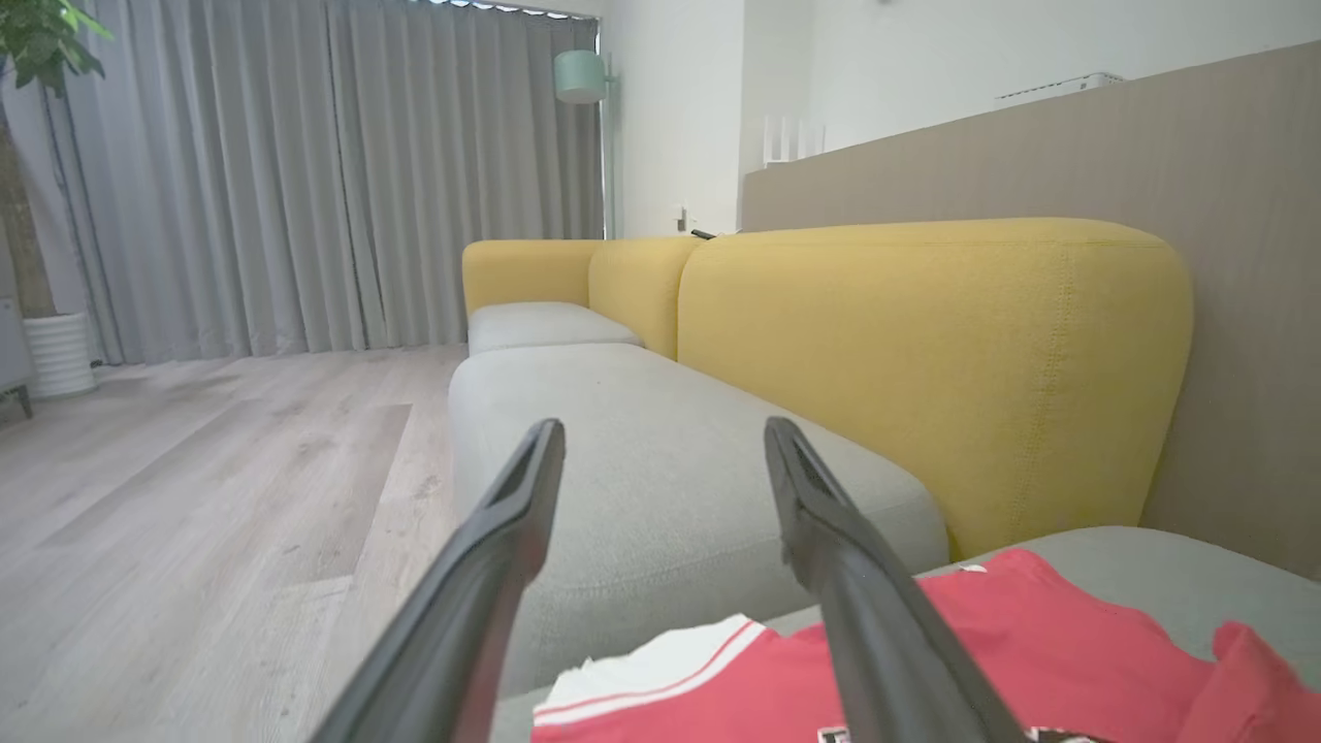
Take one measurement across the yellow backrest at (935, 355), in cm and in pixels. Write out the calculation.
True span ~ 43.6 cm
Endpoints: (930, 222), (943, 514)
Span in pixels = sqrt((943 - 930)**2 + (514 - 222)**2) = 292 px
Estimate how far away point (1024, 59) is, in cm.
108.1
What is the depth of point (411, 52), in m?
2.823
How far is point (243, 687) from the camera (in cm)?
72.2
